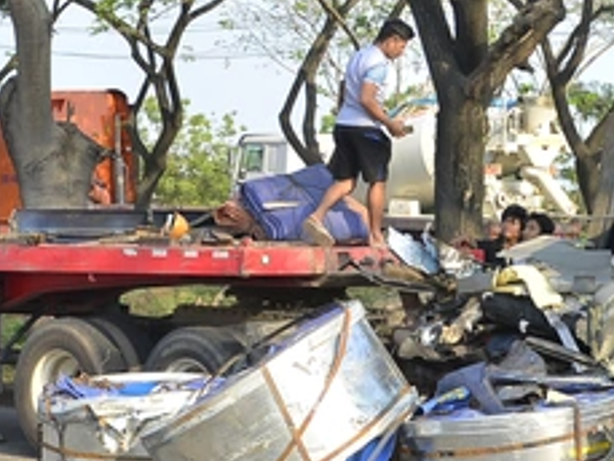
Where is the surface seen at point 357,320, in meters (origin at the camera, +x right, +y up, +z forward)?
(0.25, -0.44, 9.52)

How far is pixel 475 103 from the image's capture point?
17333mm

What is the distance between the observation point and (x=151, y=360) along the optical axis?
38.9 ft

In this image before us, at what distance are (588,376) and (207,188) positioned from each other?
45.2 meters

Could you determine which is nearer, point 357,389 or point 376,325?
point 357,389

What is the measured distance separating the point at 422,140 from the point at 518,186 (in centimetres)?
353

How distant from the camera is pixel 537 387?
9.71 metres

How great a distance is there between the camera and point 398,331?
10990mm

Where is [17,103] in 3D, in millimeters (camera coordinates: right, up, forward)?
(-2971, 1311, 19970)

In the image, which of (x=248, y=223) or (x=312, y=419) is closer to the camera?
(x=312, y=419)

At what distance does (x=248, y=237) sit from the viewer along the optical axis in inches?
492

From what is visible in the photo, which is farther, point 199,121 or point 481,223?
point 199,121

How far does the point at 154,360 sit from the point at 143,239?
0.79 m

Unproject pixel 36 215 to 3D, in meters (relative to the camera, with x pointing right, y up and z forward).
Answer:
(-1.82, 0.10, 13.13)

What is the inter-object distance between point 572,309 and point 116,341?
10.8ft

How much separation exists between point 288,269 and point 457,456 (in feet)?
7.91

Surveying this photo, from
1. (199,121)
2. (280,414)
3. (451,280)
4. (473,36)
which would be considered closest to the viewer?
(280,414)

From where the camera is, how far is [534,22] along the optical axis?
16.8 metres

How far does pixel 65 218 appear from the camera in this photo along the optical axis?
13.0 metres

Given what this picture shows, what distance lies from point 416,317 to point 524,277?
36.0 inches

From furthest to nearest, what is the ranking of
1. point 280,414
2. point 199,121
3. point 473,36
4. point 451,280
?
point 199,121, point 473,36, point 451,280, point 280,414

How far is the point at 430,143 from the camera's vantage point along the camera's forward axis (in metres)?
36.6

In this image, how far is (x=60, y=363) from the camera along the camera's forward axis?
41.2 ft
